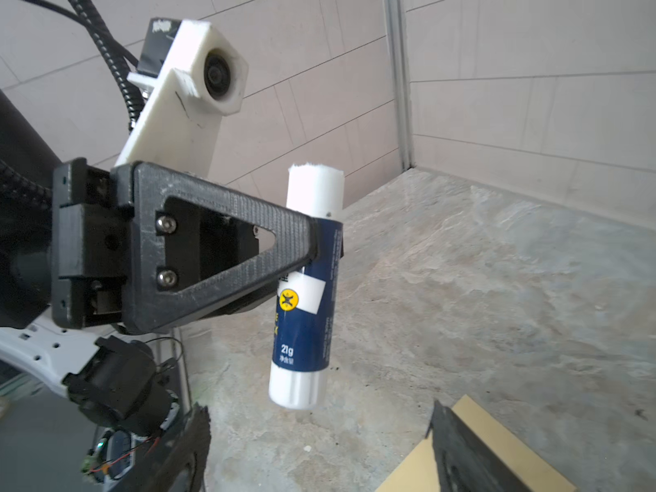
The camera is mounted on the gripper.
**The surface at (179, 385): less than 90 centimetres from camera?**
Yes.

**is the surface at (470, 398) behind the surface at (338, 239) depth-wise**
Yes.

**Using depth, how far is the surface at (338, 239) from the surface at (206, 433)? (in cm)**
7.8 centimetres.

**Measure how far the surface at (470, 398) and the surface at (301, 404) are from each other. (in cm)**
30.6 centimetres.

